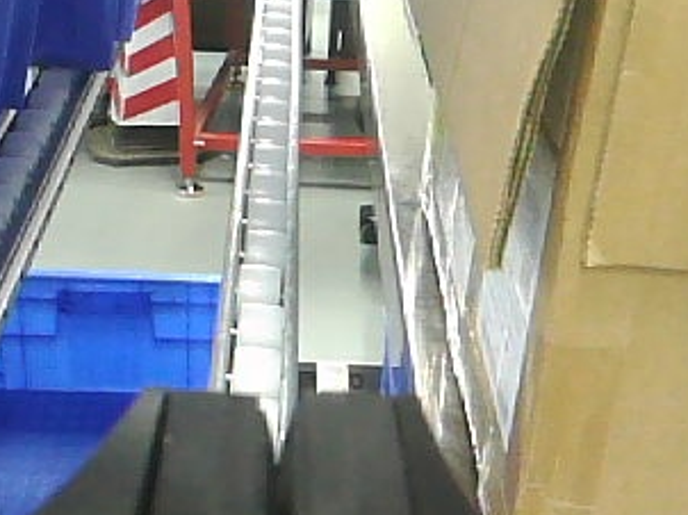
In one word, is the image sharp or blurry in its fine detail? Blurry
Depth to the roller track @ (x=263, y=142), please. A rough figure will do. 0.70 meters
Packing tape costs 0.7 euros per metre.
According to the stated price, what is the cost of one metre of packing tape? 0.7 euros
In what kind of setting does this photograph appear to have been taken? It appears to have been taken in an industrial or warehouse workspace.
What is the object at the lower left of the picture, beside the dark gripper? A blue plastic bin
